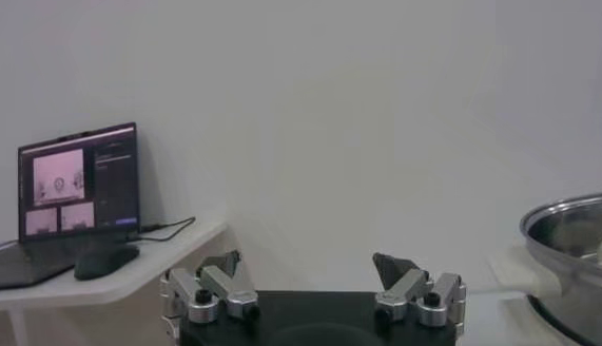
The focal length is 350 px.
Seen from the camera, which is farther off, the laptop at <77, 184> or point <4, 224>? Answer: point <4, 224>
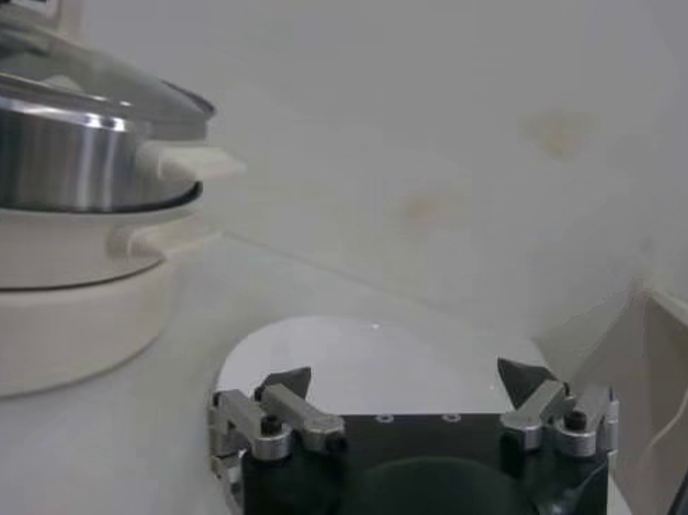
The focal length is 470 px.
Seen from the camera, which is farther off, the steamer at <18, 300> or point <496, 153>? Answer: point <496, 153>
